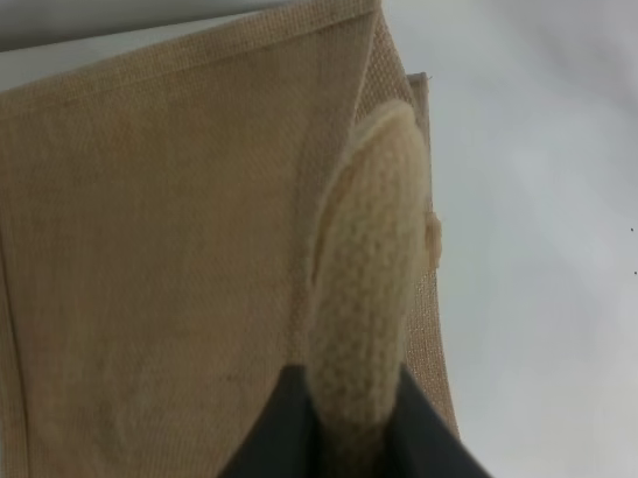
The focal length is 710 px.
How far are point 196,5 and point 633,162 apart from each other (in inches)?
9.92

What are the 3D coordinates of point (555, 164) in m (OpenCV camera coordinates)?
(0.128, -0.040, 0.387)

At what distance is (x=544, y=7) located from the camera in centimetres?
40.4

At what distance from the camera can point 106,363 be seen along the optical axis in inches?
12.19

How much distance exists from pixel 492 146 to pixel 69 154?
215 millimetres

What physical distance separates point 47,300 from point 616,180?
300 millimetres

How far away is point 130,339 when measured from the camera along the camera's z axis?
0.310 meters

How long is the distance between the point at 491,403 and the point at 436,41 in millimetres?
193

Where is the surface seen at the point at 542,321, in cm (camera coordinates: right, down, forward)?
(11.5, 4.2, 36.9)

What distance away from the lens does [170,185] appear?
0.320m

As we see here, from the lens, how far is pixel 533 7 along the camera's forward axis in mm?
403

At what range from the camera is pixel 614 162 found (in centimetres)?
39.5

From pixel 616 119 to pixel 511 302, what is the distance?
0.409 ft

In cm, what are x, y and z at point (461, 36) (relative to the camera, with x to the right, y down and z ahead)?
(7.8, -11.1, 39.0)

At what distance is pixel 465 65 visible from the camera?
0.386 metres

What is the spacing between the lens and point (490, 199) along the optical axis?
0.375m

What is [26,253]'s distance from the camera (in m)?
0.326
